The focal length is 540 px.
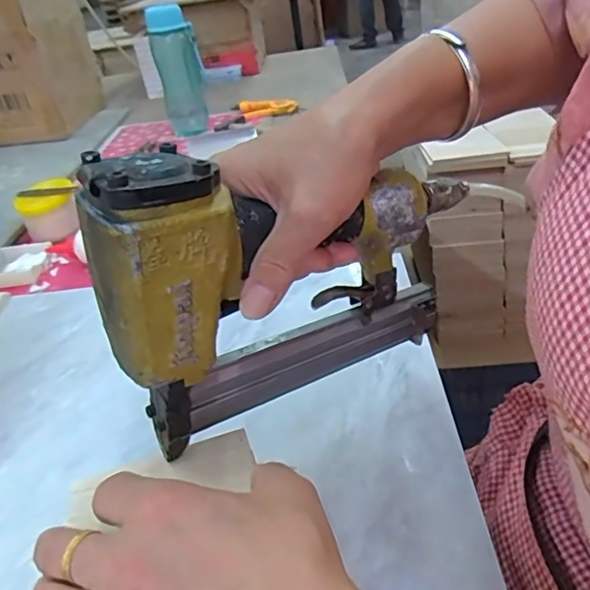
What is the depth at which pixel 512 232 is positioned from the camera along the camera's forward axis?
0.74 metres

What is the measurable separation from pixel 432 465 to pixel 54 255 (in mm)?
558

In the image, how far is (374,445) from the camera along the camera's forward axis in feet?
1.25

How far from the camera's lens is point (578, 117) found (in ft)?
0.64

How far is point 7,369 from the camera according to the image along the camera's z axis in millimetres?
503

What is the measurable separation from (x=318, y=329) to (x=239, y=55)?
4.163ft

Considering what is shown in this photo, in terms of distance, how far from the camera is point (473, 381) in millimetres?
888

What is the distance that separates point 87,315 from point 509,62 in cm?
45.2

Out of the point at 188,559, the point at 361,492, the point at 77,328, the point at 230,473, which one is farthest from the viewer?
the point at 77,328

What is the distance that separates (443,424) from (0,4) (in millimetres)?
1058

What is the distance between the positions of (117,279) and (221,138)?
0.73 m

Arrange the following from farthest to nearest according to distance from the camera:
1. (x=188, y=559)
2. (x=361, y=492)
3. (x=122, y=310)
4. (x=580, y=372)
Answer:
(x=361, y=492), (x=122, y=310), (x=188, y=559), (x=580, y=372)

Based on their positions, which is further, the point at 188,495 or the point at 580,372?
the point at 188,495

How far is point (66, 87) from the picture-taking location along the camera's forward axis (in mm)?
1103

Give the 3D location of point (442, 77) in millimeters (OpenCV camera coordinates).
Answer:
(80, -118, 281)

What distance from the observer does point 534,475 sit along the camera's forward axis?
32.6 centimetres

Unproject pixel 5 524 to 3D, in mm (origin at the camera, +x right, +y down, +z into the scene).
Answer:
(-192, 151, 373)

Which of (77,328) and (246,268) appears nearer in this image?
(246,268)

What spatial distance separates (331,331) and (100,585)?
0.18 meters

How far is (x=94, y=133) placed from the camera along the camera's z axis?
110.7 centimetres

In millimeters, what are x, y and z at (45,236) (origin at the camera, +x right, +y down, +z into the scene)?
(-341, -82, 741)

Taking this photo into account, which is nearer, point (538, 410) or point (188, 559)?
point (188, 559)

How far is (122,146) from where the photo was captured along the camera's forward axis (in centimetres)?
106.6
